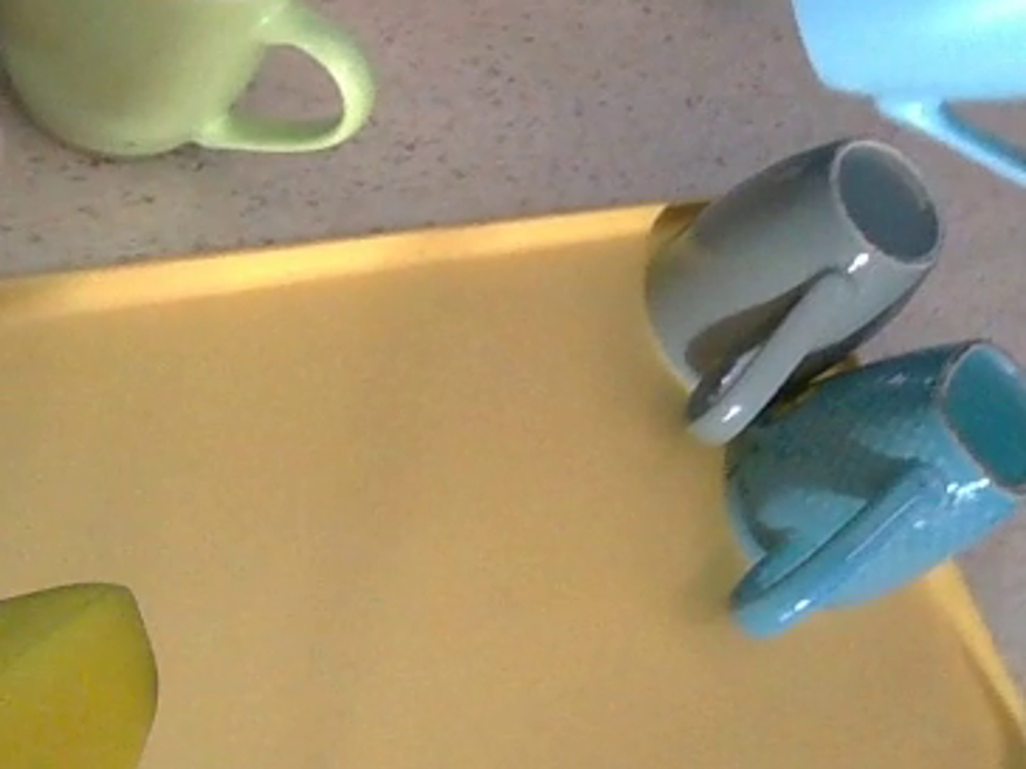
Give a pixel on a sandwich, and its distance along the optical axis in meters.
Sandwich not found.
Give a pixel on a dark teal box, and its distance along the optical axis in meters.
No dark teal box in view.
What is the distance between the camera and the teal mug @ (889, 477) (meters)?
0.354
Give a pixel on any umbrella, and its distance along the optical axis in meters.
No umbrella in view.
